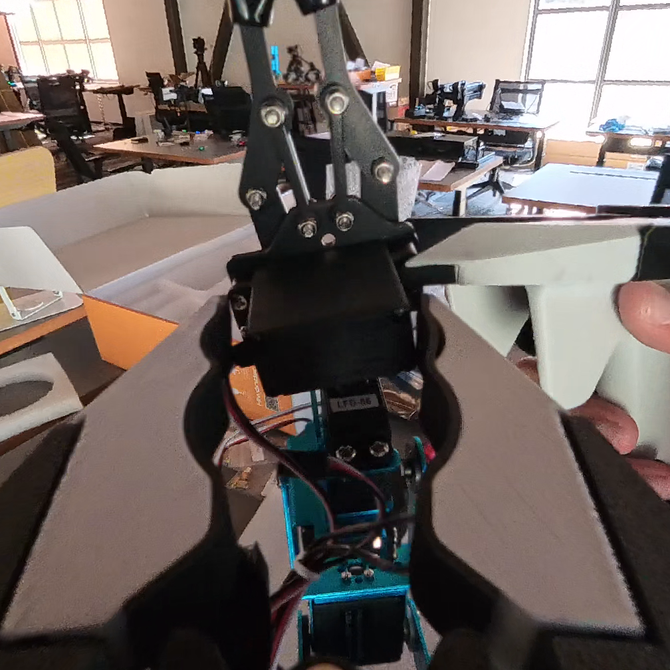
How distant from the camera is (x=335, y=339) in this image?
0.129 meters

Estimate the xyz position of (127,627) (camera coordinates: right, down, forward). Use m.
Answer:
(-0.024, 0.034, 0.061)

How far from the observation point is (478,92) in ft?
14.538

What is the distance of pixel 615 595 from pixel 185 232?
839mm

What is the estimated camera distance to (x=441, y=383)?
0.332 ft

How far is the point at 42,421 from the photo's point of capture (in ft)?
1.725

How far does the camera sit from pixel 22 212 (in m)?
0.814

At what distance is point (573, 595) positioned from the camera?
64 millimetres

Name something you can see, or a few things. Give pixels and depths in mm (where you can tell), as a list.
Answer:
- white foam ring (4,403)
- black servo block (326,334): 128 mm
- open orange box (121,327): 575 mm

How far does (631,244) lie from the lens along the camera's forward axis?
5.75 inches

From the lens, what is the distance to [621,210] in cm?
20.9

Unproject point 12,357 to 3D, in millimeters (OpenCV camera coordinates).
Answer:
(-387, 28, 639)
